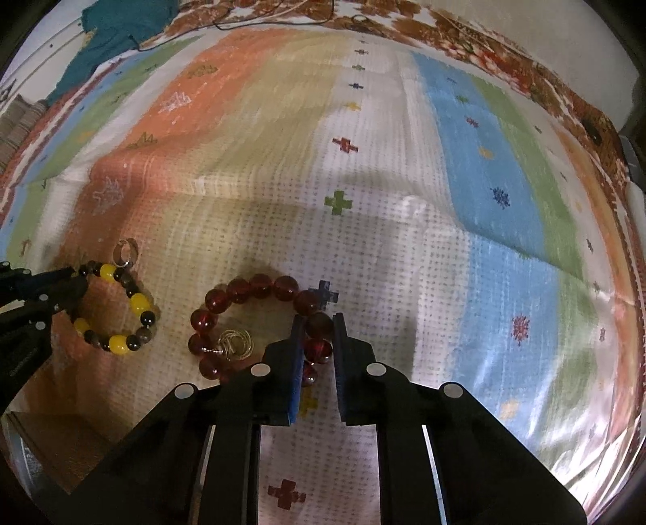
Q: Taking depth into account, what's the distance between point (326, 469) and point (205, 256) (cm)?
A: approx. 13.5 centimeters
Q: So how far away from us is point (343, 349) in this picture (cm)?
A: approx. 9.2 centimeters
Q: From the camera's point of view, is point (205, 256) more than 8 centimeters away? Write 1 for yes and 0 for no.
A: 1
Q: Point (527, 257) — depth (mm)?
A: approx. 144 millimeters
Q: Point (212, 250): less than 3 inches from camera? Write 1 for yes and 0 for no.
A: 0
